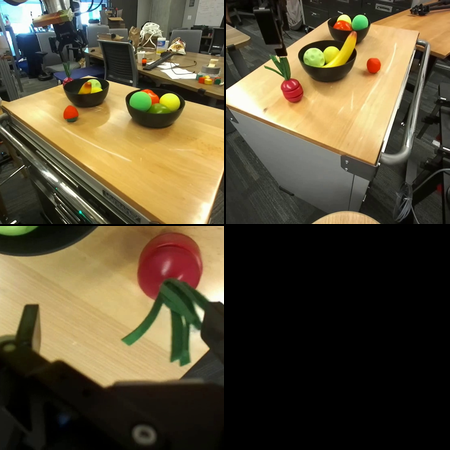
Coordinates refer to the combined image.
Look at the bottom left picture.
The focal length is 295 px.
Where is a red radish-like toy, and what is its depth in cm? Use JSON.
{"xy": [170, 264], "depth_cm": 22.1}
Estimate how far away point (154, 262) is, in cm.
22.5
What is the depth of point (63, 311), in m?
0.309
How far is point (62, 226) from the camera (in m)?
0.239
